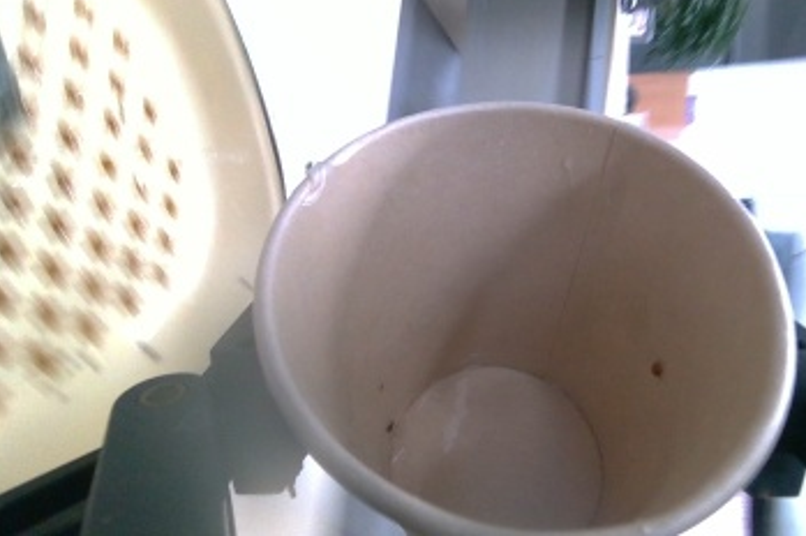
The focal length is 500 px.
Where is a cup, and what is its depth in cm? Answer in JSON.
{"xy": [523, 322], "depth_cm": 13.5}
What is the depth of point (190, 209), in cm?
16.6
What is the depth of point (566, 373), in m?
0.138
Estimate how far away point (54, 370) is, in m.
0.131
